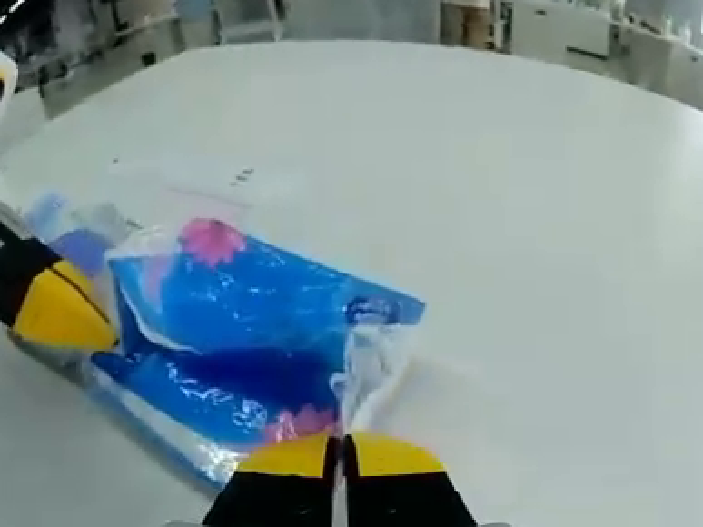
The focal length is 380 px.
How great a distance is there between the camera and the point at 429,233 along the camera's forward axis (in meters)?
0.247

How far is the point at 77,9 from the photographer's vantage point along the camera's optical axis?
3.454 m

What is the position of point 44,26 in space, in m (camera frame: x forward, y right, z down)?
(3.173, -4.099, -3.243)

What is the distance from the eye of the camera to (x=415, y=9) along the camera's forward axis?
2.652 feet

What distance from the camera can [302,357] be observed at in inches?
5.59

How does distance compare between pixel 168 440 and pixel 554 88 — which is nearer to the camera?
pixel 168 440

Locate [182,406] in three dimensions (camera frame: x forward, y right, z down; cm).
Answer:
(14.3, -7.0, 6.1)

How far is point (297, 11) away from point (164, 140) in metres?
0.755

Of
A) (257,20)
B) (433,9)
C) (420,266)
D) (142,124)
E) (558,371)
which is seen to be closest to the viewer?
(558,371)

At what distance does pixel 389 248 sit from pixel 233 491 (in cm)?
18.6

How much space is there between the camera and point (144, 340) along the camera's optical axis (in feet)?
0.523

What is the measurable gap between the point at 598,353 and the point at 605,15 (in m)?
3.128

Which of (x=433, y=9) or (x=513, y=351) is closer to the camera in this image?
(x=513, y=351)

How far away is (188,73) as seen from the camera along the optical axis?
684 mm

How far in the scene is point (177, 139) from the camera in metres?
0.406

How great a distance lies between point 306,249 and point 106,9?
6.114m

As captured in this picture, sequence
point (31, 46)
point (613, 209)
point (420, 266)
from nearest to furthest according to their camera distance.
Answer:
point (420, 266)
point (613, 209)
point (31, 46)

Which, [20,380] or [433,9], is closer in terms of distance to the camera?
[20,380]

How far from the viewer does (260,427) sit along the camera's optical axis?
0.440 feet

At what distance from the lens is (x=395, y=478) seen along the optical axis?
0.254 feet

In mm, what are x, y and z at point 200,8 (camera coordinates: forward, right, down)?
(2738, -1336, -2333)

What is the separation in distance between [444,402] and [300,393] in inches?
2.64

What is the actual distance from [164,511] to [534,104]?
0.528 meters
